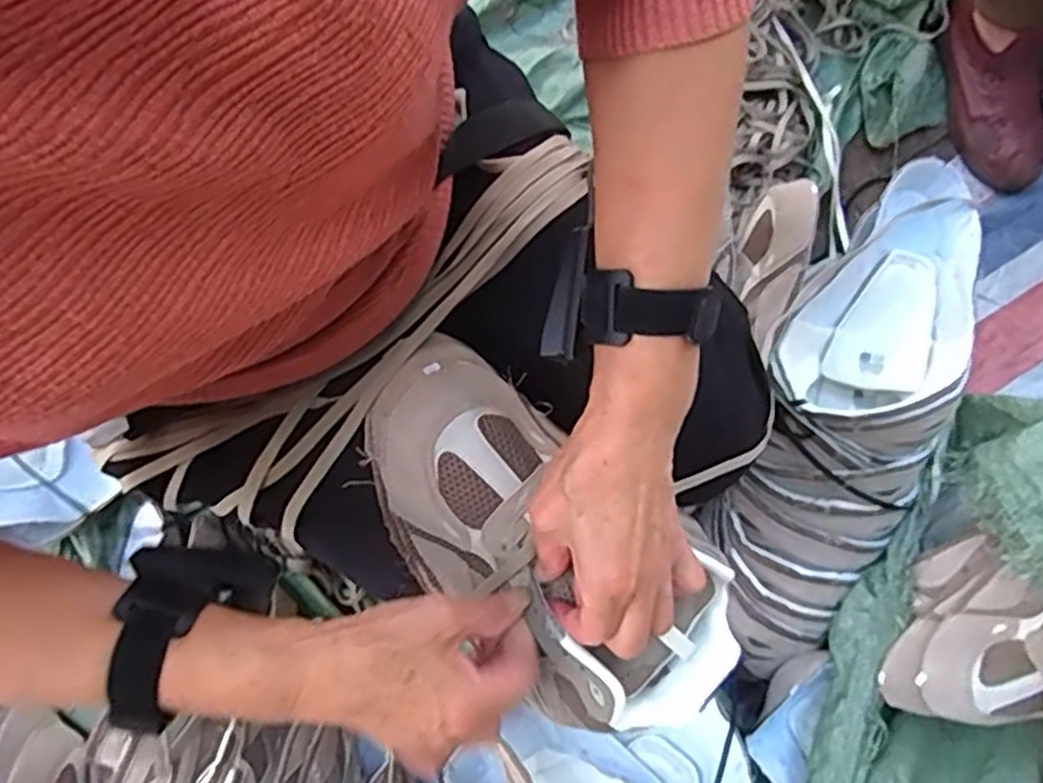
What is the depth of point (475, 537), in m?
0.41
